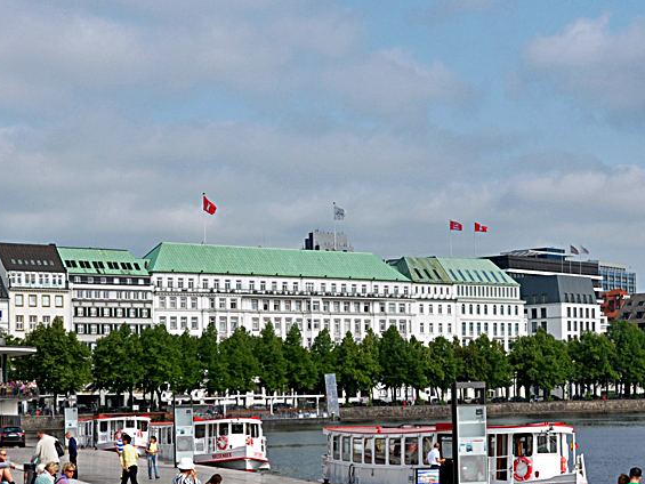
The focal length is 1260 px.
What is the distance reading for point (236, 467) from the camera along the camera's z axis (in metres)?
63.0

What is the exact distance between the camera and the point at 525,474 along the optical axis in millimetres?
41816

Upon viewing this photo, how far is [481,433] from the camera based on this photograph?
109 ft

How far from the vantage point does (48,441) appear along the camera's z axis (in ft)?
108

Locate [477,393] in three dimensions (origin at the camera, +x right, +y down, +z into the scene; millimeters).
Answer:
(4473, 4362, 36113)

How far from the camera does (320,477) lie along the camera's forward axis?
64.7 m

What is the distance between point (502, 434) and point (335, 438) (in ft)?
38.1

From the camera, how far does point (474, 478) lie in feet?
111

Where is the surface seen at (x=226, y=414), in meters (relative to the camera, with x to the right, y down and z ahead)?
(-6.08, 10.98, 79.68)

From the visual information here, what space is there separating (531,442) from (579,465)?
240 cm

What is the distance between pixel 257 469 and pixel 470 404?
30.0m

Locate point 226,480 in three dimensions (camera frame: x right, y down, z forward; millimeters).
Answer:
(-3953, 9824, 51790)

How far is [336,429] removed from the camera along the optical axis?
52.6m

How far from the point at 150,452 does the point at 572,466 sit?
18376mm

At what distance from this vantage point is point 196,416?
76.3 meters

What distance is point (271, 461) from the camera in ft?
260

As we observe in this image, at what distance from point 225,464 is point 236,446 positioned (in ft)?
3.55

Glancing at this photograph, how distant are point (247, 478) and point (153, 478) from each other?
12.7 ft
